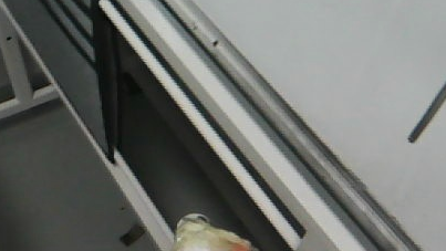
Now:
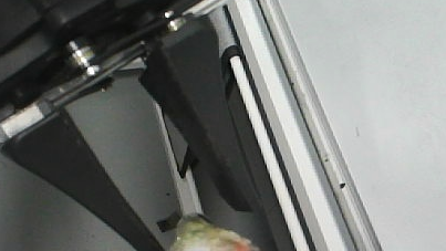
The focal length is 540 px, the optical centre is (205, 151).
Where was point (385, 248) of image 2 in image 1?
[264, 75]
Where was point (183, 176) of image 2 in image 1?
[115, 162]
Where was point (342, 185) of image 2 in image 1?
[215, 42]
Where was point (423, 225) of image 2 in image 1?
[278, 22]
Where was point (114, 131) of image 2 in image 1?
[51, 164]
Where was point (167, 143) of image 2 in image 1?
[89, 134]
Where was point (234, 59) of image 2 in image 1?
[101, 2]
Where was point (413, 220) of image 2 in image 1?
[271, 26]
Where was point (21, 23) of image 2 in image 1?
out of view
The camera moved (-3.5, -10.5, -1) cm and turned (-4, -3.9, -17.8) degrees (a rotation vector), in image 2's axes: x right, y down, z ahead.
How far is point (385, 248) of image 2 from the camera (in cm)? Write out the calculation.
Match in image 1: (264, 75)
Lens distortion: small
Corrected for the turn = (264, 75) rotated by (4, 3.9, 17.8) degrees = (329, 64)
Disparity in y = 64 − 248 = -184 px
Pixels from centre = 64 − 151 = -87 px
Depth = (focal length × move down − pixels from centre × move ahead) / disparity = (540 × (-10.5) − (-87) × (-1)) / (-184) = (-5670 − 87) / (-184) = -5757 / (-184) = 31.3 cm
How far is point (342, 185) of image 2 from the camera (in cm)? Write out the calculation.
Match in image 1: (215, 42)
Lens distortion: small
Corrected for the turn = (215, 42) rotated by (4, 3.9, 17.8) degrees = (291, 16)
Disparity in y = 16 − 185 = -169 px
Pixels from centre = 16 − 151 = -135 px
Depth = (focal length × move down − pixels from centre × move ahead) / disparity = (540 × (-10.5) − (-135) × (-1)) / (-169) = (-5670 − 135) / (-169) = -5805 / (-169) = 34.3 cm
